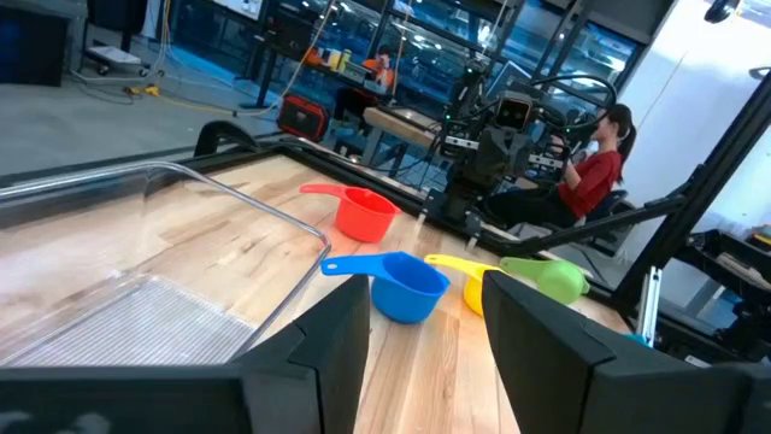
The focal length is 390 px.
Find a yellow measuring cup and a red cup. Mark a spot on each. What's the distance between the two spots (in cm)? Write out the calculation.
Yellow measuring cup: at (472, 269), depth ≈ 51.0 cm
Red cup: at (368, 211), depth ≈ 54.3 cm
Offset across the image ≈ 15.8 cm
Depth offset = 54.3 - 51.0 = 3.3 cm
Total distance = sqrt(offset across the image^2 + depth offset^2) = sqrt(15.8^2 + 3.3^2) = 16.1 cm
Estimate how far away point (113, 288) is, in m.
0.31
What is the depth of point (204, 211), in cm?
46.7
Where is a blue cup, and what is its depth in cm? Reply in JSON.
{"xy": [405, 295], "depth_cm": 40.7}
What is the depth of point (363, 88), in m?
3.56
